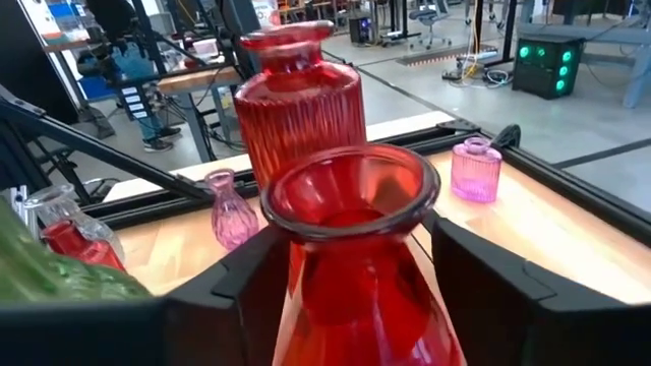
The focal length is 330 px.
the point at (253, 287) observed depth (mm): 69
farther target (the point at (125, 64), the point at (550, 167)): point at (125, 64)
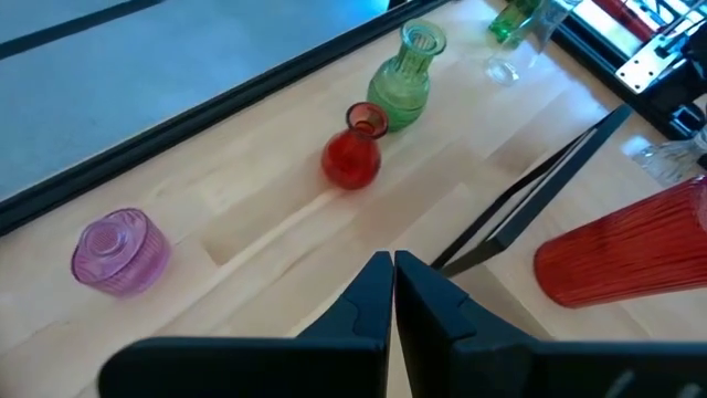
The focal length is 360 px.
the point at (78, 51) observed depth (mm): 1399
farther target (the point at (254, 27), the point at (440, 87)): point at (254, 27)
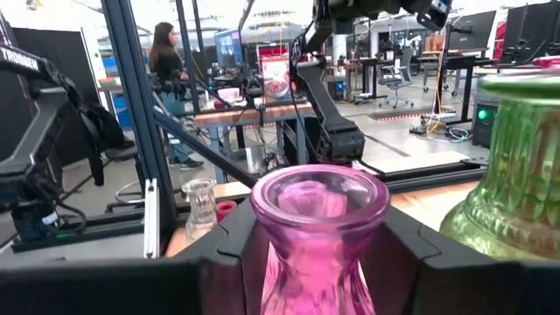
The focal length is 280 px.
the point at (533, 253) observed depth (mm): 95
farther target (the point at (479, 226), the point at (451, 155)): point at (451, 155)
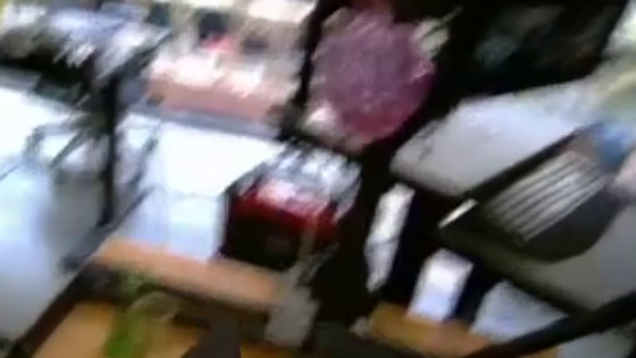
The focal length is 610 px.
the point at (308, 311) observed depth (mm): 893
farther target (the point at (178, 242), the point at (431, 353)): point at (178, 242)
